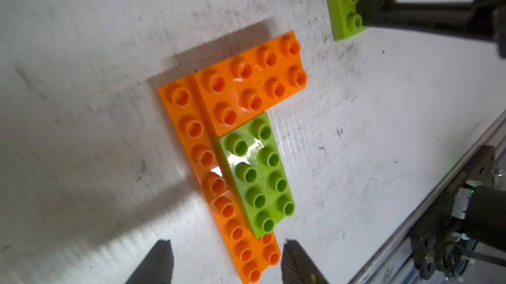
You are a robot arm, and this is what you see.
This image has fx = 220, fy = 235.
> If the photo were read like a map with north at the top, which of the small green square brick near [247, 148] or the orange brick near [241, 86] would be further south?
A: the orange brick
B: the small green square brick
B: the small green square brick
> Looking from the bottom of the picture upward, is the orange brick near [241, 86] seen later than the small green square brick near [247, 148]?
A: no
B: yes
B: yes
